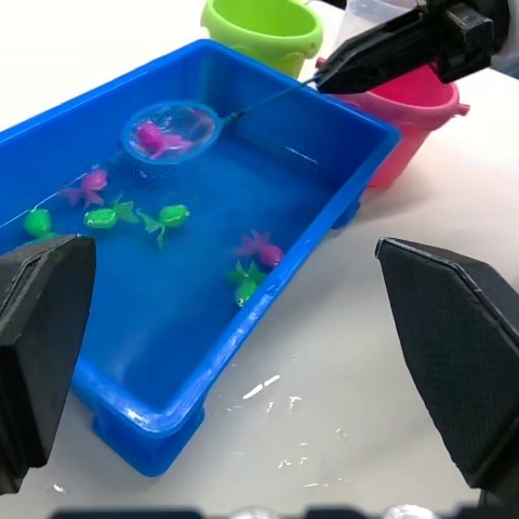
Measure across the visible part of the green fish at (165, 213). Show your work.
Actual size ≈ 2.9 cm
Endpoints: (147, 232), (175, 204)
Size in the image = √((175 - 147)² + (232 - 204)²) = 40 px
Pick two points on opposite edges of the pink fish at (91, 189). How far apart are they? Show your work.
Actual size ≈ 3.2 cm
Endpoints: (71, 203), (106, 180)
Size in the image = √((106 - 71)² + (203 - 180)²) = 42 px
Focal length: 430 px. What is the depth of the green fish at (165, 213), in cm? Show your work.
Depth = focal length · actual size / size in the image = 430 · 2.9 / 40 = 31.2 cm
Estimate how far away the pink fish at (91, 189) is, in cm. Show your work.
Depth = focal length · actual size / size in the image = 430 · 3.2 / 42 = 32.8 cm
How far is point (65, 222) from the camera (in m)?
0.305
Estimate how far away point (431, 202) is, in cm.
42.0
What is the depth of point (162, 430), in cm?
17.1
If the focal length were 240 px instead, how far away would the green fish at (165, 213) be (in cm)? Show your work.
Depth = focal length · actual size / size in the image = 240 · 2.9 / 40 = 17.4 cm
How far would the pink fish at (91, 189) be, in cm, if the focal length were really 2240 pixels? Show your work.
Depth = focal length · actual size / size in the image = 2240 · 3.2 / 42 = 170.7 cm
